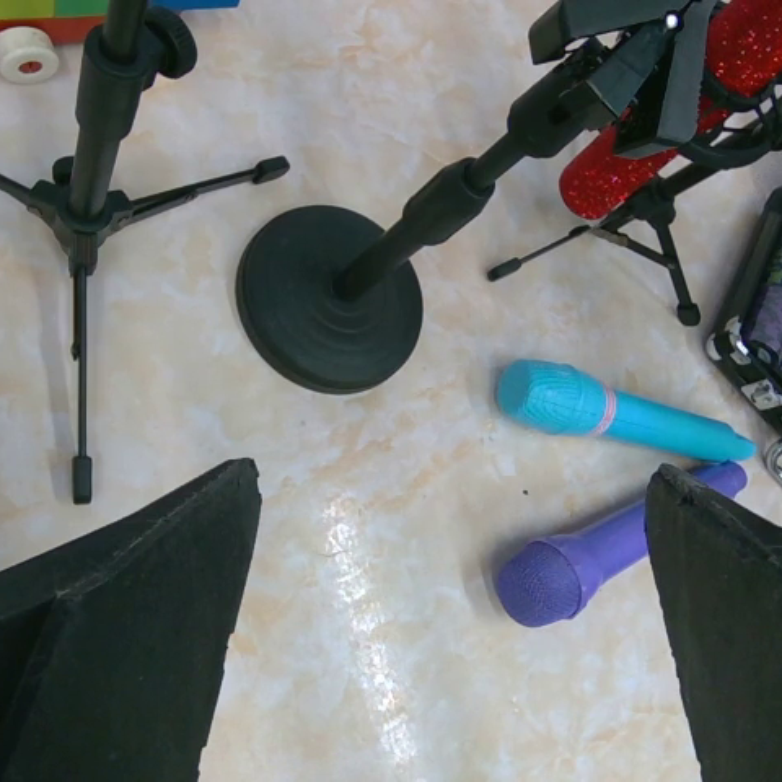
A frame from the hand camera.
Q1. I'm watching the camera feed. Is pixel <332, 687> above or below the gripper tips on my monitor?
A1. below

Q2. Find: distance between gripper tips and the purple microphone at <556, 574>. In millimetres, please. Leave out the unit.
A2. 264

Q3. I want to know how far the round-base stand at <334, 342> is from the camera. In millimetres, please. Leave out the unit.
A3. 386

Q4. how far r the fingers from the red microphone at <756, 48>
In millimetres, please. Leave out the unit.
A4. 276

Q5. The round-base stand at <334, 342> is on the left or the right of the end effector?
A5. left

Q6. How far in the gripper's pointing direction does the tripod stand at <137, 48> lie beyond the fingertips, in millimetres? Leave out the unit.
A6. 137

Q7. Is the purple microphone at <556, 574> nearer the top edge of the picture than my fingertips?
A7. no

